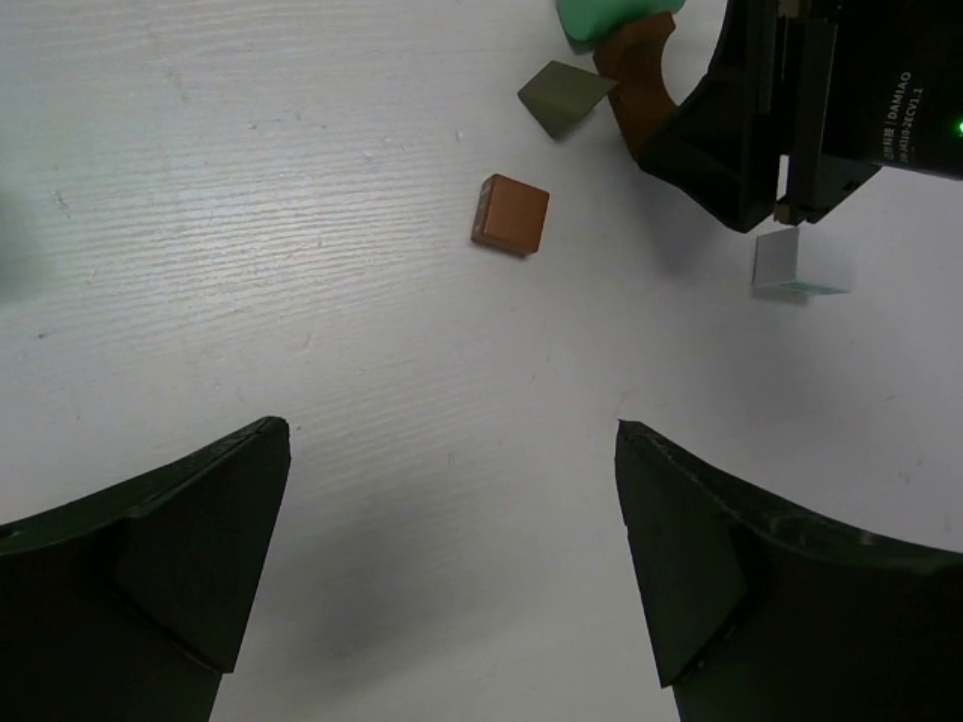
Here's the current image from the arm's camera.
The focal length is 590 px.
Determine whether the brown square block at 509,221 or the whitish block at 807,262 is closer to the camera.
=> brown square block
